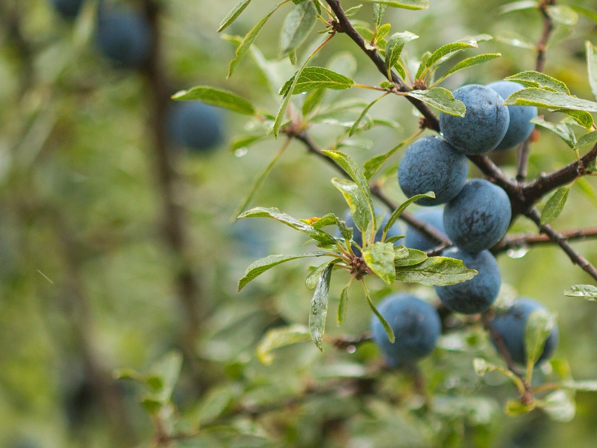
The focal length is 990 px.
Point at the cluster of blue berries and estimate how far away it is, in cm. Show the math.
Position in the image: (460, 224)
Opposite edges: (425, 356), (483, 87)
Span in the image = √((483 − 425)² + (356 − 87)²) = 275 px
Physical span ≈ 4.9 cm
Distance = focal length × physical span / span in the image = 990 × 4.9 / 275 = 17.6 cm
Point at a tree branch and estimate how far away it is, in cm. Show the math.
Position in the image: (374, 190)
Opposite edges: (286, 130), (448, 245)
Span in the image = √((448 − 286)² + (245 − 130)²) = 199 px
Physical span ≈ 3.9 cm
Distance = focal length × physical span / span in the image = 990 × 3.9 / 199 = 19.4 cm
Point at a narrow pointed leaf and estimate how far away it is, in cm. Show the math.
Position in the image: (270, 264)
Opposite edges: (237, 283), (322, 251)
Span in the image = √((322 − 237)² + (283 − 251)²) = 91 px
Physical span ≈ 1.5 cm
Distance = focal length × physical span / span in the image = 990 × 1.5 / 91 = 16.3 cm
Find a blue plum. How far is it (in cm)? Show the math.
Position in the image: (406, 329)
Opposite edges: (406, 363), (407, 293)
Span in the image = √((407 − 406)² + (363 − 293)²) = 70 px
Physical span ≈ 1.4 cm
Distance = focal length × physical span / span in the image = 990 × 1.4 / 70 = 19.8 cm
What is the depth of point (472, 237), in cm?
17.6
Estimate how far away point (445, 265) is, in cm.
16.8
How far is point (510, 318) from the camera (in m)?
0.21
